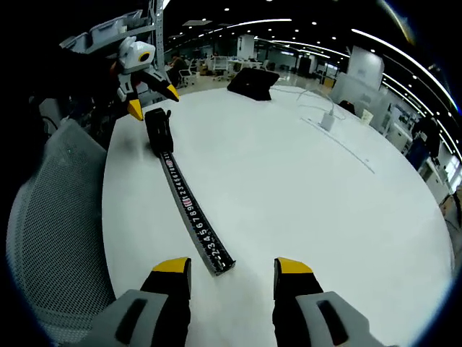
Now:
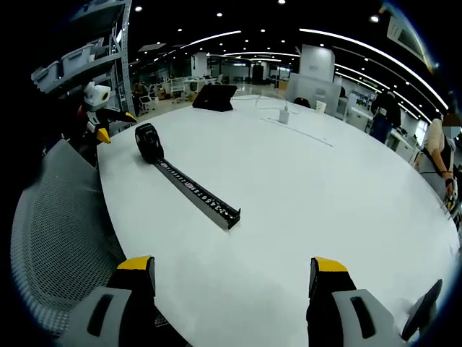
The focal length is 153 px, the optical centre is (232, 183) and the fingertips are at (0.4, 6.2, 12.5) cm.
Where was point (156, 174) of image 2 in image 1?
[159, 172]
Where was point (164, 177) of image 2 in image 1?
[165, 178]
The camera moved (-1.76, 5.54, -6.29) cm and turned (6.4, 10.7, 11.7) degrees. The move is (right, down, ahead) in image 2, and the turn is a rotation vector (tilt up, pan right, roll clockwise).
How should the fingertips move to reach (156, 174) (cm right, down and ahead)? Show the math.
Match in image 1: (159, 172)
Lens distortion: small
Without the rotation = (159, 172) rotated by (-6.4, -10.7, -11.7) degrees = (121, 209)
Shift in x = 121 - 156 = -35 px
Pixels from centre = 121 - 232 = -111 px
Depth = (focal length × move right - pixels from centre × move ahead) / shift = (153 × (-1.76) - (-111) × (-6.29)) / (-35) = (-269.28 - 698.19) / (-35) = -967.47 / (-35) = 27.6 cm
Right of the camera ≈ -15.0 cm
Down from the camera ≈ -1.8 cm
From the fingertips = (right, down, depth) - fingertips = (-15.0, -1.8, 27.6) - (0.4, 6.2, 12.5) = (-15.4, -8.0, 15.1) cm
Between the fingers? no
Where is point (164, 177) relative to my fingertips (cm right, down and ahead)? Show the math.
Match in image 1: (165, 178)
Lens distortion: small
Without the rotation = (165, 178) rotated by (-6.4, -10.7, -11.7) degrees = (129, 214)
Shift in y = 214 - 177 = 37 px
Pixels from centre = 214 - 183 = 31 px
Depth = (focal length × move down - pixels from centre × move ahead) / shift = (153 × 5.54 - 31 × (-6.29)) / 37 = (847.62 - (-194.99)) / 37 = 1042.61 / 37 = 28.2 cm
Right of the camera ≈ -13.4 cm
Down from the camera ≈ -1.2 cm
From the fingertips = (right, down, depth) - fingertips = (-13.4, -1.2, 28.2) - (0.4, 6.2, 12.5) = (-13.8, -7.4, 15.7) cm
Between the fingers? no
